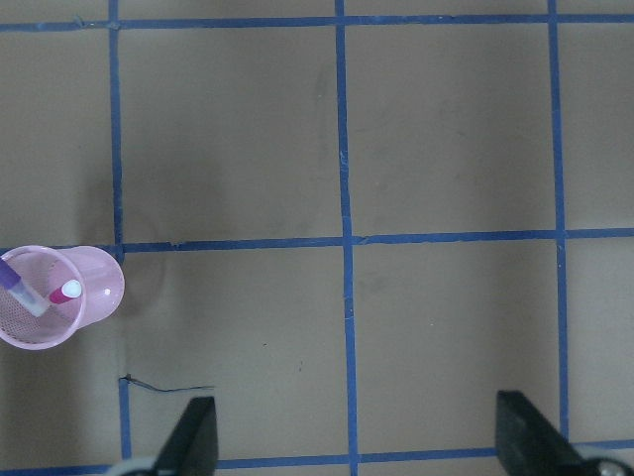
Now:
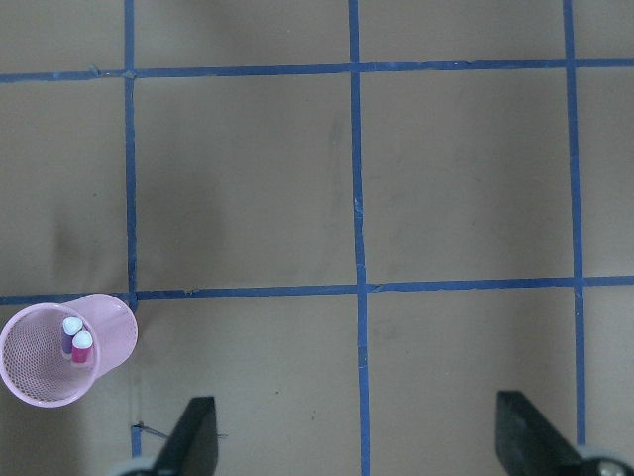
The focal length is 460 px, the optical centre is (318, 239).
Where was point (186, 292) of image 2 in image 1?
[173, 244]
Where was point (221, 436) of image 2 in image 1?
[208, 388]
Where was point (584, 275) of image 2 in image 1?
[566, 227]
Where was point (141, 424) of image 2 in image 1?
[128, 377]
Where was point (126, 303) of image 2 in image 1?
[112, 255]
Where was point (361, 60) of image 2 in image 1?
[346, 13]
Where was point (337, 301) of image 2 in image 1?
[323, 254]
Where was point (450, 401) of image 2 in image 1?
[435, 351]
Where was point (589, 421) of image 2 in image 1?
[571, 371]
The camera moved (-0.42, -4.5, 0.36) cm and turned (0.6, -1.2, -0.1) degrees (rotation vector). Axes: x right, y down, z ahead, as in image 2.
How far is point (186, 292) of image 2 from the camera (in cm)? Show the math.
Same point in image 1: (173, 244)
Lens distortion: small
Corrected for the turn = (173, 244) rotated by (-0.6, 1.2, 0.1) degrees = (183, 249)
Disparity in y = 249 - 292 = -43 px
Pixels from centre = 249 - 239 = 10 px
Depth = (focal length × move down - pixels from centre × move ahead) / disparity = (460 × (-4.5) - 10 × 0.36) / (-43) = (-2070 - 3.6) / (-43) = -2073.6 / (-43) = 48.2 cm
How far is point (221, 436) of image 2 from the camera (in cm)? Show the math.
Same point in image 1: (208, 388)
Lens distortion: small
Corrected for the turn = (208, 388) rotated by (-0.6, 1.2, 0.1) degrees = (218, 392)
Disparity in y = 392 - 436 = -44 px
Pixels from centre = 392 - 239 = 153 px
Depth = (focal length × move down - pixels from centre × move ahead) / disparity = (460 × (-4.5) - 153 × 0.36) / (-44) = (-2070 - 55.08) / (-44) = -2125.08 / (-44) = 48.3 cm
